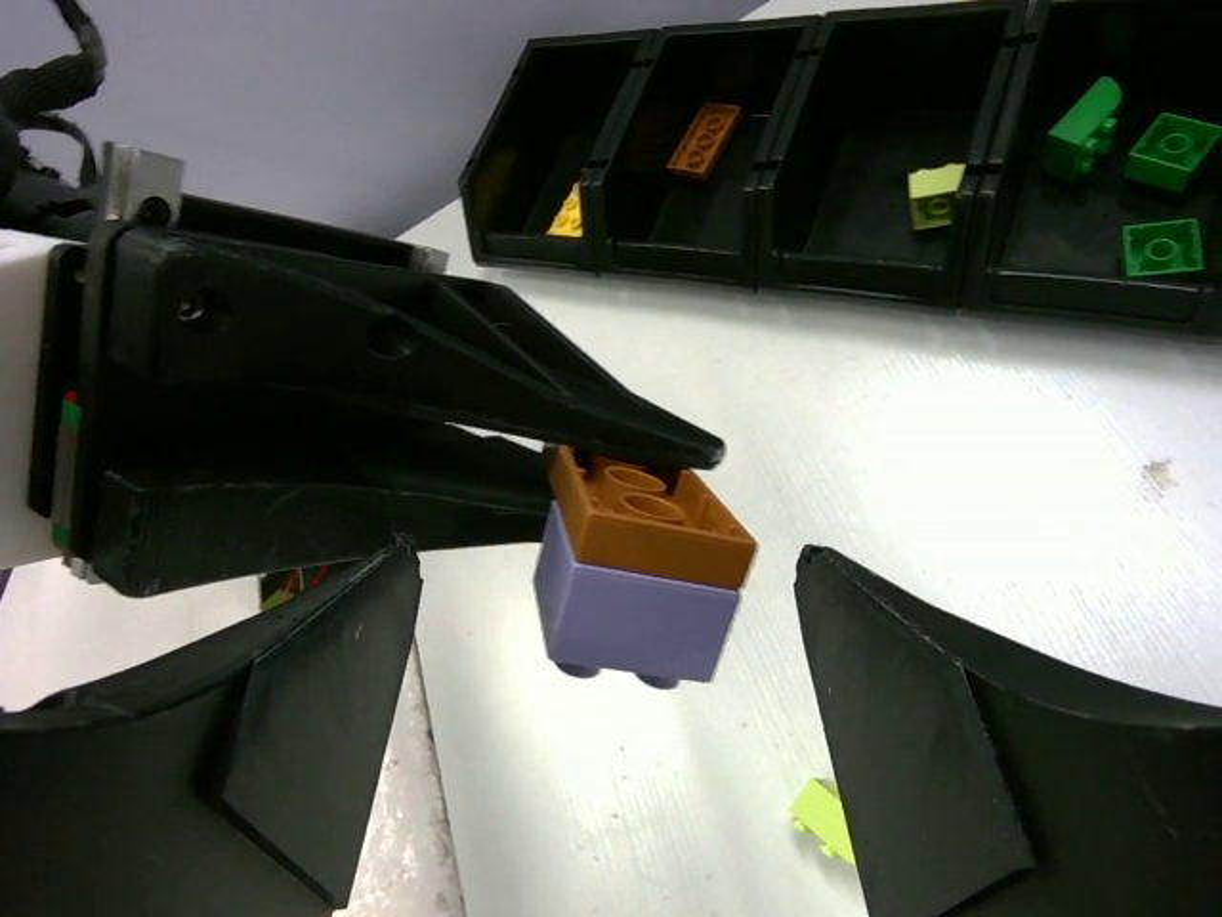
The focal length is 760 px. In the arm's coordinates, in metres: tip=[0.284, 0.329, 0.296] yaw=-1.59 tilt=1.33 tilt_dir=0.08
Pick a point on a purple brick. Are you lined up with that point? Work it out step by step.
Purple brick: pixel (655, 629)
Where the gripper would land if lowered vertically: (604, 560)
Offset right in the picture: about 0.012 m
Offset up in the picture: about -0.016 m
Picture right, in the arm's axes = (cos(yaw), sin(yaw)) = (cos(-1.59), sin(-1.59)) = (-0.019, -1.000)
Picture up, in the arm's axes = (-sin(yaw), cos(yaw)) = (1.000, -0.019)
Move = offset right * picture right + offset up * picture up = 0.012 * (-0.019, -1.000) + (-0.016) * (1.000, -0.019) = (-0.016, -0.012) m
Target = tip + move = (0.284, 0.329) + (-0.016, -0.012) = (0.268, 0.317) m
Length of the move = sqrt((-0.016)^2 + (-0.012)^2) = 0.02000 m
Lined up (within 0.02 m)? 0.02000 >= 0.02, so no
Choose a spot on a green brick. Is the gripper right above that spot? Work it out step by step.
Green brick: pixel (1159, 249)
Where the gripper would land if lowered vertically: (604, 560)
Offset right in the picture: about 0.205 m
Offset up in the picture: about 0.225 m
Picture right, in the arm's axes = (cos(yaw), sin(yaw)) = (cos(-1.59), sin(-1.59)) = (-0.019, -1.000)
Picture up, in the arm's axes = (-sin(yaw), cos(yaw)) = (1.000, -0.019)
Move = offset right * picture right + offset up * picture up = 0.205 * (-0.019, -1.000) + 0.225 * (1.000, -0.019) = (0.221, -0.209) m
Target = tip + move = (0.284, 0.329) + (0.221, -0.209) = (0.505, 0.120) m
Length of the move = sqrt(0.221^2 + (-0.209)^2) = 0.304 m
Lined up (within 0.02 m)? 0.304 >= 0.02, so no
